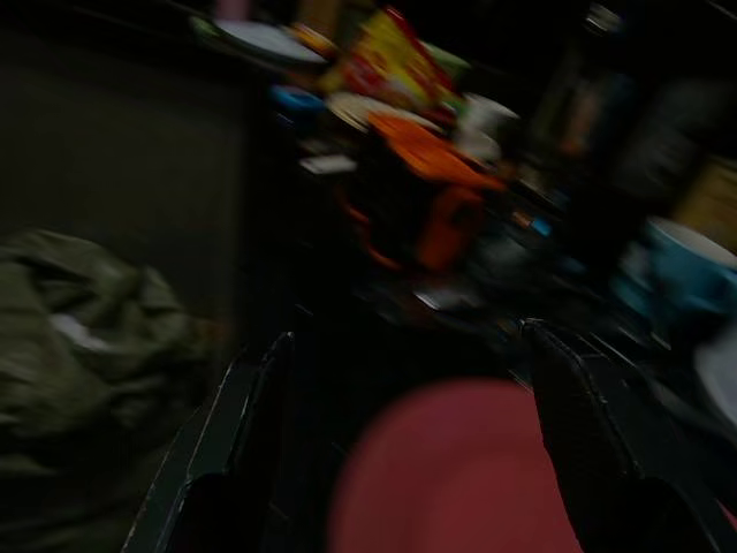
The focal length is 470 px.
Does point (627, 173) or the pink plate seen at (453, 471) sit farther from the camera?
Point (627, 173)
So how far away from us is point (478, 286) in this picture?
39.7 centimeters
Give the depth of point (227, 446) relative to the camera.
6.9 centimeters
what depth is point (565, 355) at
8.7 centimeters
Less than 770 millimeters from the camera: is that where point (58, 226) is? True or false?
False
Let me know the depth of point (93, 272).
92.3 centimeters
